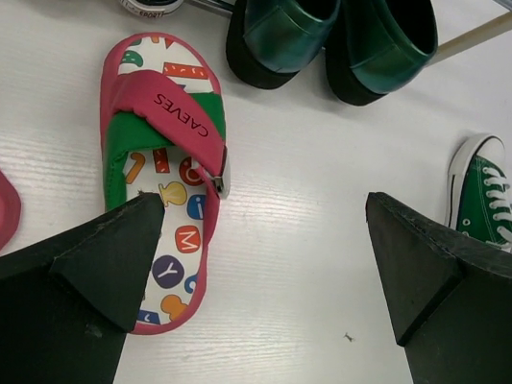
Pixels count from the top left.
If the sneaker at pixel <479, 206> is to end up where the dark green loafer at pixel <285, 13> is now, must it go left or right in the camera view?
1: left
2: right
Answer:
1: left
If a line-scan sensor read this frame column by column starting from the left edge, which would it capture first, the sneaker at pixel <479, 206> or the flip-flop at pixel <148, 82>?
1: the sneaker
2: the flip-flop
Answer:
2: the flip-flop
If this photo were mirrored horizontally, would the dark green loafer at pixel <285, 13> appear to the right or left of the flip-flop at pixel <148, 82>?
1: right
2: left
Answer:
2: left
If the screen darkens row by row starting at the bottom, which of the dark green loafer at pixel <285, 13> or the sneaker at pixel <479, 206> goes dark first?
1: the dark green loafer
2: the sneaker
Answer:
2: the sneaker
